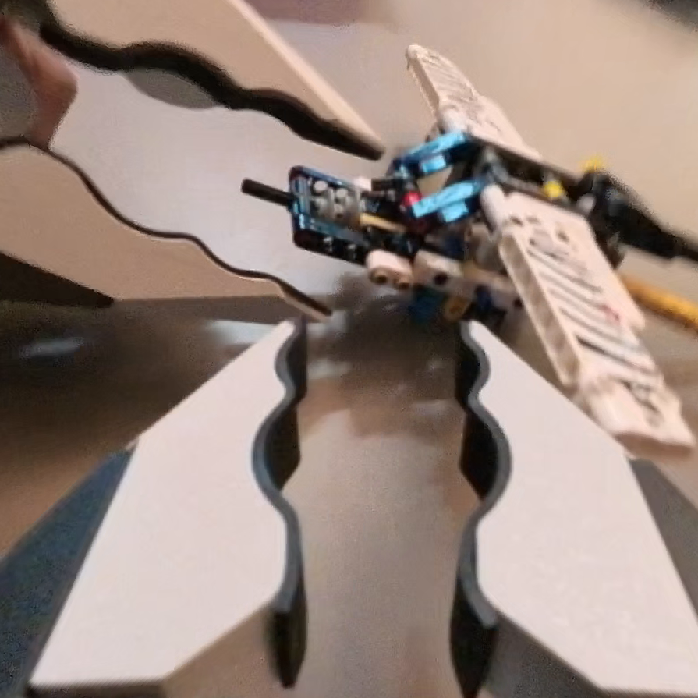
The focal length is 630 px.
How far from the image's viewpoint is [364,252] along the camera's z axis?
0.201 m

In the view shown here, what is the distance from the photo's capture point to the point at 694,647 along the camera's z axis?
0.206 ft

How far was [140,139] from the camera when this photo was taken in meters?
0.271

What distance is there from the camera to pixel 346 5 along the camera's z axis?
0.377m

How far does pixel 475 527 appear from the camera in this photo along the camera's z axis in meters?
0.079

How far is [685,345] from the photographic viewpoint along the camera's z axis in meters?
0.259
